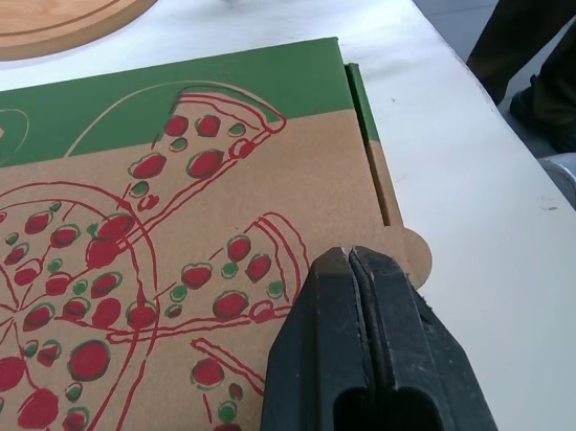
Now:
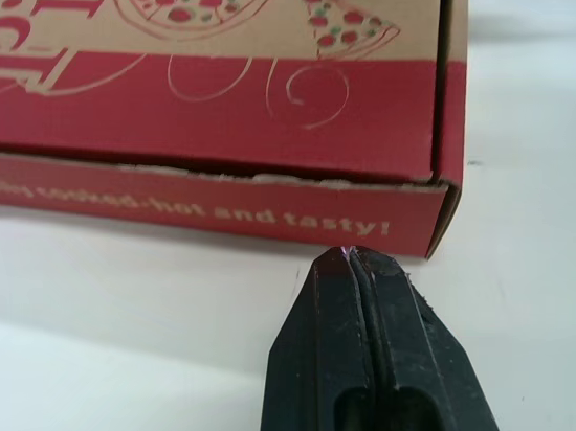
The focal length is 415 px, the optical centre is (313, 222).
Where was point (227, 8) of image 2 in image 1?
[68, 425]
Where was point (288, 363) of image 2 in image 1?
on the gripper
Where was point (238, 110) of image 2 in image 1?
out of view
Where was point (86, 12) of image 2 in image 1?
out of view
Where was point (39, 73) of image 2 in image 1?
out of view
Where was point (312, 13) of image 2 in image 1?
[212, 413]
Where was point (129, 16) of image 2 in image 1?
out of view
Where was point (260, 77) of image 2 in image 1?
out of view
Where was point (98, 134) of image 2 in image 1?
out of view
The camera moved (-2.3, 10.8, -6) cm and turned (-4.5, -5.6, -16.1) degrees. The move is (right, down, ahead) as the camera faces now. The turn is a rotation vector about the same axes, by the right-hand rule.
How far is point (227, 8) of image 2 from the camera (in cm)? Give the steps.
Same point in image 1: (68, 425)
Lens distortion: small
With the camera's turn undone = (68, 425) rotated by (4.5, 5.6, 16.1) degrees = (87, 313)
Shift in y = 313 - 8 = 305 px
Pixels from centre = 313 - 222 = 91 px
Depth = (focal length * move down - pixels from centre * move ahead) / shift = (415 * 10.8 - 91 * (-6)) / 305 = (4482 - (-546)) / 305 = 5028 / 305 = 16.5 cm
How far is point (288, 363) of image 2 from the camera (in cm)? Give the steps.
Same point in image 1: it moves with the camera, so can't triangulate
Depth: about 6.1 cm
